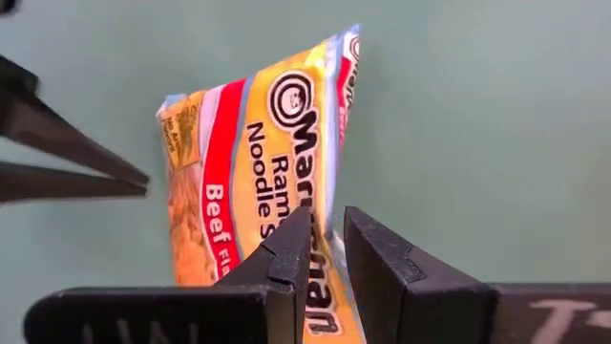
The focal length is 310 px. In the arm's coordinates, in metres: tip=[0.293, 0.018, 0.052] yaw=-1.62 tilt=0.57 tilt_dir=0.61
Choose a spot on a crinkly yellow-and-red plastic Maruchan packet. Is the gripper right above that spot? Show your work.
Crinkly yellow-and-red plastic Maruchan packet: at (253, 129)
Spot straight below the gripper: (334, 225)
Gap right in the picture: about -0.034 m
Gap up in the picture: about 0.037 m
Picture right, in the arm's axes = (cos(yaw), sin(yaw)) = (cos(-1.62), sin(-1.62)) = (-0.049, -0.999)
Picture up, in the arm's axes = (-sin(yaw), cos(yaw)) = (0.999, -0.049)
Move = gap right * picture right + gap up * picture up = -0.034 * (-0.049, -0.999) + 0.037 * (0.999, -0.049) = (0.039, 0.032) m
Target = tip + move = (0.293, 0.018) + (0.039, 0.032) = (0.332, 0.050) m
Distance to move = sqrt(0.039^2 + 0.032^2) = 0.050 m
Lined up (within 0.02 m)? 0.050 >= 0.02, so no
